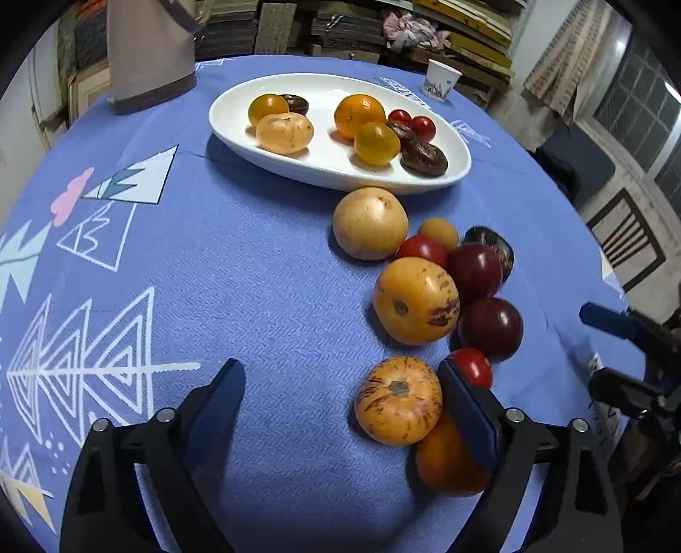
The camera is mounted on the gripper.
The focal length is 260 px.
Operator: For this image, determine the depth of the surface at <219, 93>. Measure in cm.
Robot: 26.9 cm
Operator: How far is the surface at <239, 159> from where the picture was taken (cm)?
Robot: 19.3 cm
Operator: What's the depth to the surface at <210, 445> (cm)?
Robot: 7.1 cm
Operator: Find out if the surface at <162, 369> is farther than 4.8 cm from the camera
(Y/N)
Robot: Y
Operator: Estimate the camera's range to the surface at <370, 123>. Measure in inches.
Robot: 7.1 in
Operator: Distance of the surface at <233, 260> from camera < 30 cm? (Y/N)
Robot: Y
